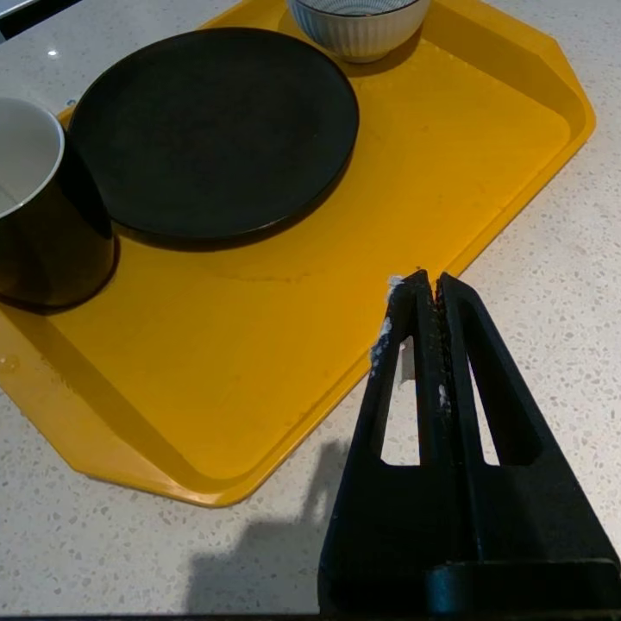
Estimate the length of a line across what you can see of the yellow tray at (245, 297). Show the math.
True size ≈ 40.5 cm
Opposite edges: (22, 412), (595, 118)
Size in the image = sqrt((595 - 22)^2 + (412 - 118)^2) = 644 px
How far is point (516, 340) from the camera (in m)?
0.333
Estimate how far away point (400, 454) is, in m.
0.300
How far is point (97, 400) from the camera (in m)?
0.292
